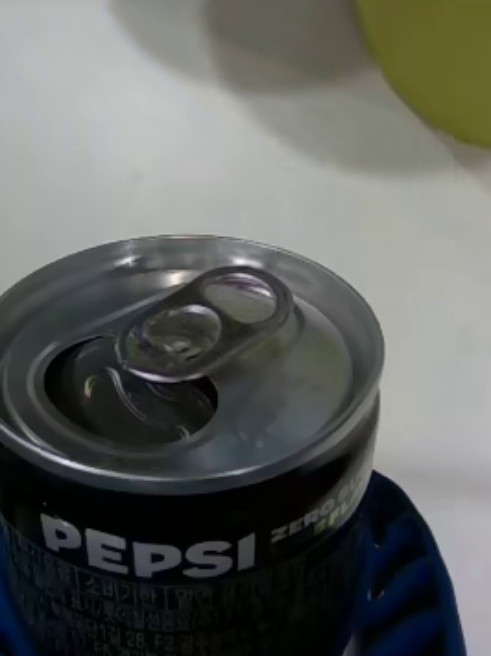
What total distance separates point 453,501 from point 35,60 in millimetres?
322

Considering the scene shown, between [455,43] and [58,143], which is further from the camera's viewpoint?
[58,143]

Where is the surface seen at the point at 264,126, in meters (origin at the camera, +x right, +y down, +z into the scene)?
(0.010, -0.104, 0.369)

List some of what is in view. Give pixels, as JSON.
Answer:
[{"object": "Pepsi can", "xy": [181, 464]}]

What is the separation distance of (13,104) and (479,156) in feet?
0.84

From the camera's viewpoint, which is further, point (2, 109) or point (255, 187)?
point (2, 109)

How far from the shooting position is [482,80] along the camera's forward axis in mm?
277

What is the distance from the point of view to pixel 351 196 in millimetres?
353

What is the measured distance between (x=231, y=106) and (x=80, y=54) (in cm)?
10.0

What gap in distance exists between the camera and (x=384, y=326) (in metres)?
0.34

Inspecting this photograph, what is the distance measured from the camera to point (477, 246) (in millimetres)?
338

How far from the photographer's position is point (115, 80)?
0.39m

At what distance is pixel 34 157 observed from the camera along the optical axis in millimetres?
395

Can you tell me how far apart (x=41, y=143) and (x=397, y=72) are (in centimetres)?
19.7

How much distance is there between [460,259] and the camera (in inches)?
13.34

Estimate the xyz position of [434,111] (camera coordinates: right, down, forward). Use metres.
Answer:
(0.086, -0.099, 0.331)

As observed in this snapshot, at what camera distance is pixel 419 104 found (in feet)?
1.11

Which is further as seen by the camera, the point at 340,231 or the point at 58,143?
the point at 58,143
